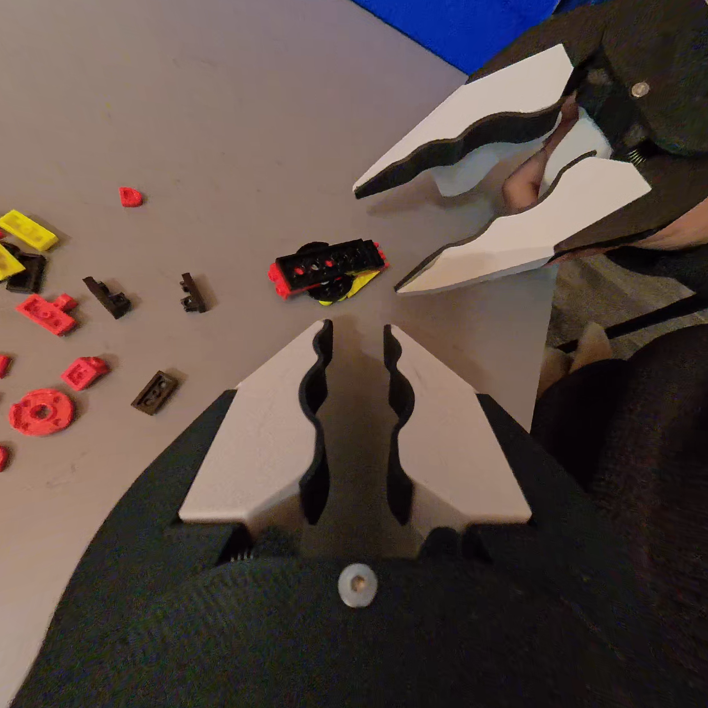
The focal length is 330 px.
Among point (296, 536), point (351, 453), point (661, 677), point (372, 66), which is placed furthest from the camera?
point (372, 66)

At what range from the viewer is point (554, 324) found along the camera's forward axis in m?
1.32

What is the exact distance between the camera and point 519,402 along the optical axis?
199 mm

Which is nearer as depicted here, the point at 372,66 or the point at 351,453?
the point at 351,453

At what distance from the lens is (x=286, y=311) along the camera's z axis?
0.535 ft

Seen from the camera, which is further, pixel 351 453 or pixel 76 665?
pixel 351 453

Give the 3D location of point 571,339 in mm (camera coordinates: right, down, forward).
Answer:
(890, -57, 1327)

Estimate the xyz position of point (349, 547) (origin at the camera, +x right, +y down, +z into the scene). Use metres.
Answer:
(-0.002, 0.083, 0.140)

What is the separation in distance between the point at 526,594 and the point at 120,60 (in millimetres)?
263

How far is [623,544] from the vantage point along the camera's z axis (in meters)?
0.15

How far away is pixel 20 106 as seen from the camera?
149 mm

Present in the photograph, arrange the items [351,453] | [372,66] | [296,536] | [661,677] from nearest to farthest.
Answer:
[661,677] → [296,536] → [351,453] → [372,66]

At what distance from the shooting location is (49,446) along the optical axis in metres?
0.12

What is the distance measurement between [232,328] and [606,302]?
5.965 ft

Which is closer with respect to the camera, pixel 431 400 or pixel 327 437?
pixel 431 400

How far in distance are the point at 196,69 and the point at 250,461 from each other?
0.22 meters

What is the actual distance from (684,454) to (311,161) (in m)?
0.26

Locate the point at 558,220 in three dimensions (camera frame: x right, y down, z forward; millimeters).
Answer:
(81, -53, 130)

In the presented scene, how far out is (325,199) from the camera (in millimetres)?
193

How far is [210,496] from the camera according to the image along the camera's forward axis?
0.221 ft

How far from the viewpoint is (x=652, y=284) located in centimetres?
167.6

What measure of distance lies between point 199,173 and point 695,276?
0.32 meters

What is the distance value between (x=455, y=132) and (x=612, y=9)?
0.251 ft
